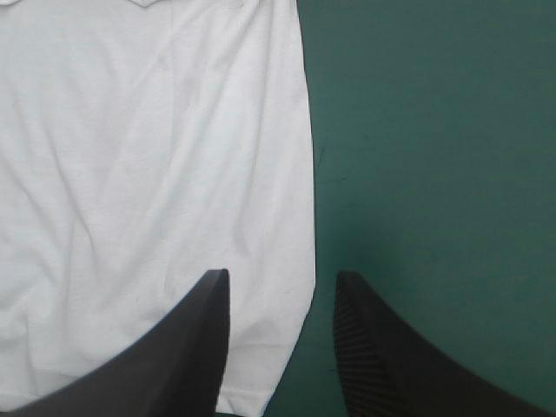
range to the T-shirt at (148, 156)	36.2 cm.
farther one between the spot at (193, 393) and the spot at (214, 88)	The spot at (214, 88).
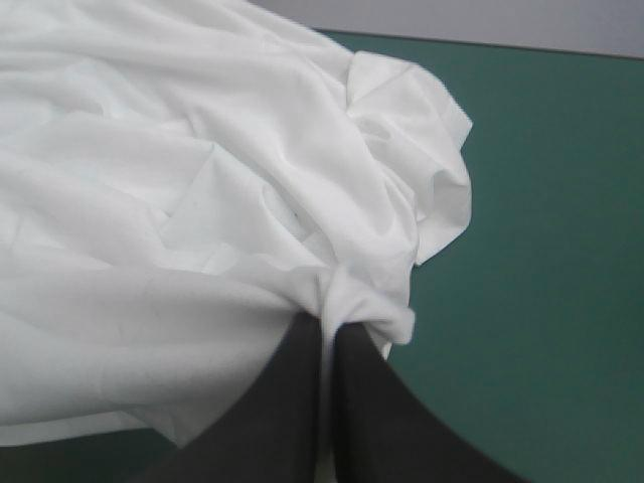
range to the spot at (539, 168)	35.1 cm.
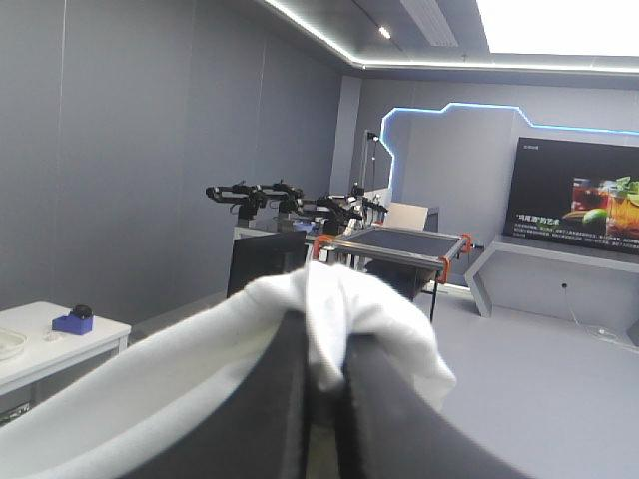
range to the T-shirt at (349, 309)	11.1 cm.
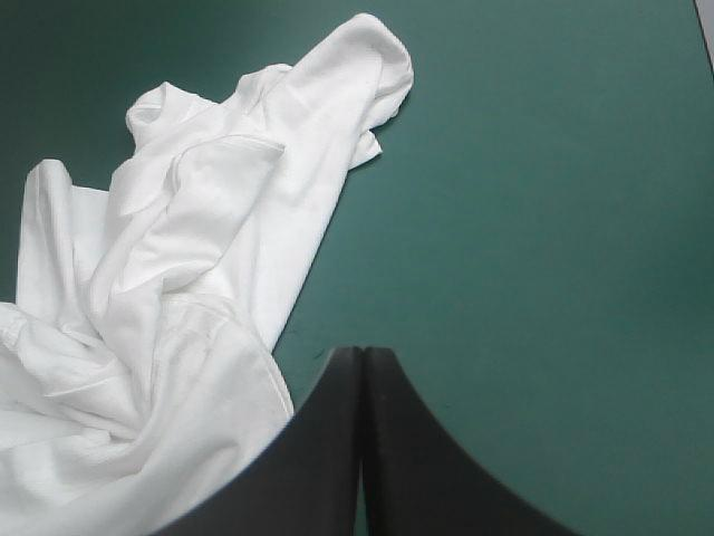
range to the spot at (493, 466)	34.1 cm.
